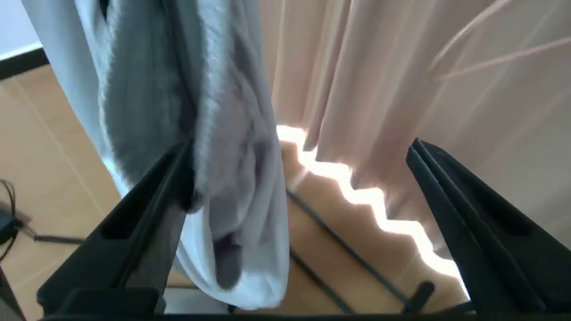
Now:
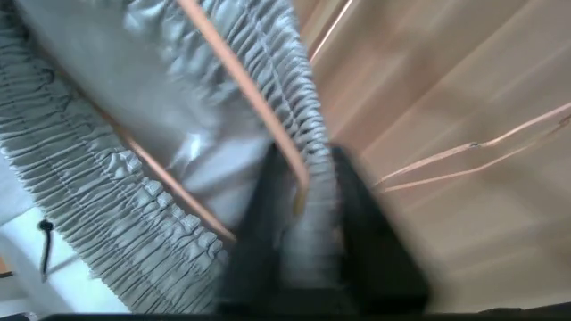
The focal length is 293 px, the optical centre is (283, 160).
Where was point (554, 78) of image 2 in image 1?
out of view
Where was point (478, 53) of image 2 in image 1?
out of view
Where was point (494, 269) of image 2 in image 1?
out of view
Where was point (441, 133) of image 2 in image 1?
[543, 22]
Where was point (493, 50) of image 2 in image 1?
out of view
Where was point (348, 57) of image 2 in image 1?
out of view
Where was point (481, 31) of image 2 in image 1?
out of view
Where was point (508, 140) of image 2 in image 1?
out of view
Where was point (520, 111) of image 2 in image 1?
out of view
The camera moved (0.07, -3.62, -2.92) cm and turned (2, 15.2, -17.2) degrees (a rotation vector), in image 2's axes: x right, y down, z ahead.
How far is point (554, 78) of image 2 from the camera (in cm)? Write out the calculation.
Same point in image 1: out of view, so can't triangulate
Depth: about 46.6 cm
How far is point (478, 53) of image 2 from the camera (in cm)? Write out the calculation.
Same point in image 1: out of view, so can't triangulate
Depth: about 52.2 cm
